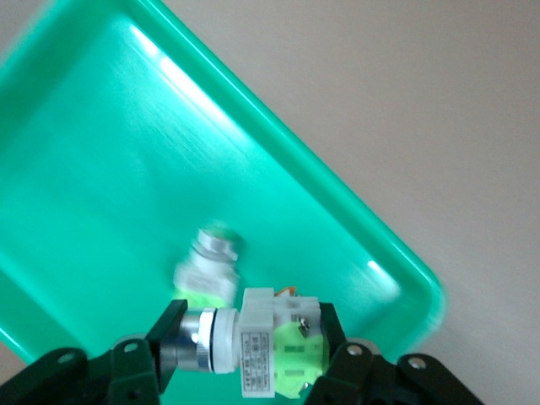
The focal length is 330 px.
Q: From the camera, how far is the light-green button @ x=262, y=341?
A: ~12.6 cm
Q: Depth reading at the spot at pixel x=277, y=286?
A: ~24.6 cm
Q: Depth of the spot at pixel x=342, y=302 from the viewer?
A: ~24.6 cm
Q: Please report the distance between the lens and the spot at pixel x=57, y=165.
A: ~24.2 cm
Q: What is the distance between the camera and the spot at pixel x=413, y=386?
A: ~9.7 cm
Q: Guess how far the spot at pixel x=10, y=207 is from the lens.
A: ~24.6 cm
